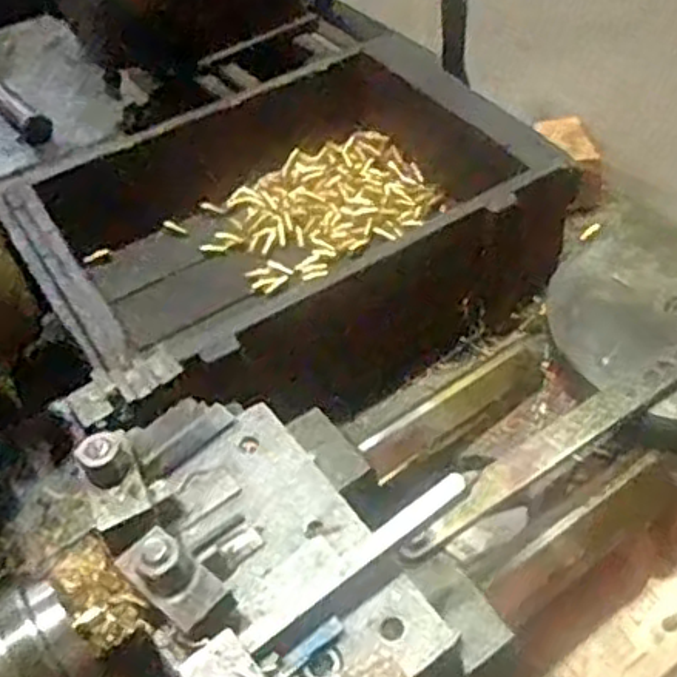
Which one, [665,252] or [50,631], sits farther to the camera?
[665,252]

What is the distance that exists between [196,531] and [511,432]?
0.23 metres

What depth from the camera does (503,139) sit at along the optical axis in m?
0.74

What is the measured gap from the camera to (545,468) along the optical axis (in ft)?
1.64

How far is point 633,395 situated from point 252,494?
239mm

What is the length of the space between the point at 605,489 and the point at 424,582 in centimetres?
13.0

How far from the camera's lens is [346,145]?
0.93 metres

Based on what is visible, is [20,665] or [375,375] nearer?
[20,665]

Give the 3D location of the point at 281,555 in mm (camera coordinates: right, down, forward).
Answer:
(-28, 107, 437)

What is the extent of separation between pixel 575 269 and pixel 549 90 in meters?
1.86

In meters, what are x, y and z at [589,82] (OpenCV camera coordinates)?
(0.688, -0.701, 2.298)

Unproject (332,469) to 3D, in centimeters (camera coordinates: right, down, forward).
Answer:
(-0.3, 7.9, 53.0)

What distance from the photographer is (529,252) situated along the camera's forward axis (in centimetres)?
76.5

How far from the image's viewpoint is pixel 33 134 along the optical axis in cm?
88.6

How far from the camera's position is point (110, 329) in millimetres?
654

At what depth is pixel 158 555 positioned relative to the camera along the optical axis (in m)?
0.38

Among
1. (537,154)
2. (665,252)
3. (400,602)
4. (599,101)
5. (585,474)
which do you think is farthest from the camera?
(599,101)

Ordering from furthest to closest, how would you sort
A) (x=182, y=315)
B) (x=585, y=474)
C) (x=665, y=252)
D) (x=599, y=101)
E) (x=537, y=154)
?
(x=599, y=101) → (x=182, y=315) → (x=537, y=154) → (x=665, y=252) → (x=585, y=474)

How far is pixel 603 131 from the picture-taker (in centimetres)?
225.9

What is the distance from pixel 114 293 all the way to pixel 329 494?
449 millimetres

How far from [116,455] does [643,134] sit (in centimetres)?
210.0

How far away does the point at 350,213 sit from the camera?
844 millimetres
